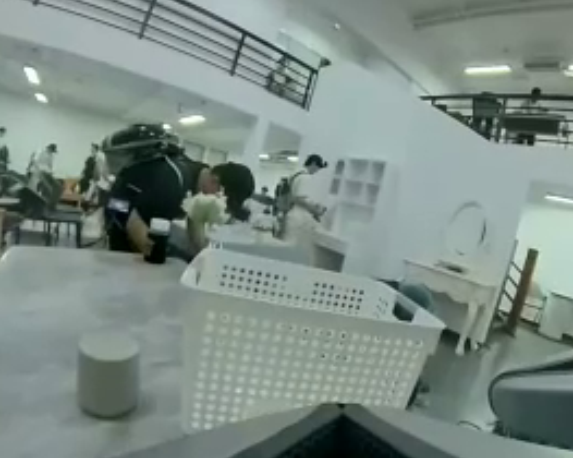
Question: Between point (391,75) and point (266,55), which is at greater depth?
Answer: point (391,75)

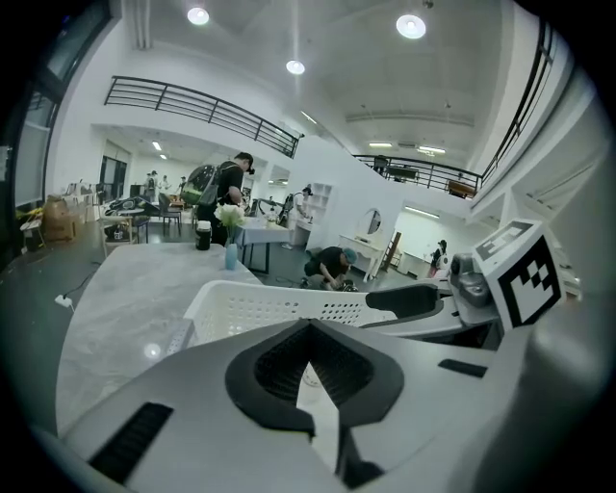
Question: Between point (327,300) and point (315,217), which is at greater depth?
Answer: point (315,217)

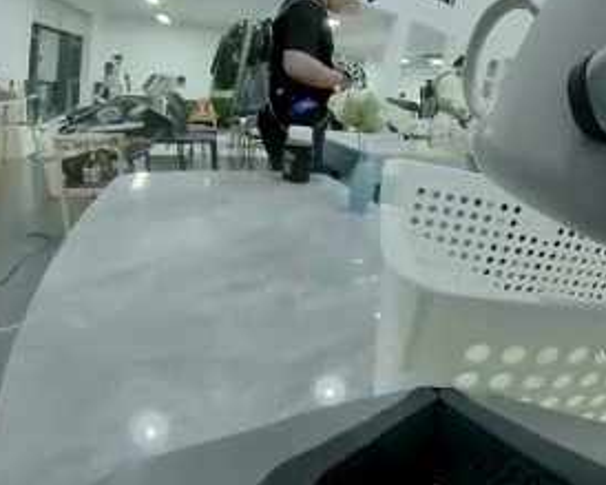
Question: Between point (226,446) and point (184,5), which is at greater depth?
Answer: point (184,5)

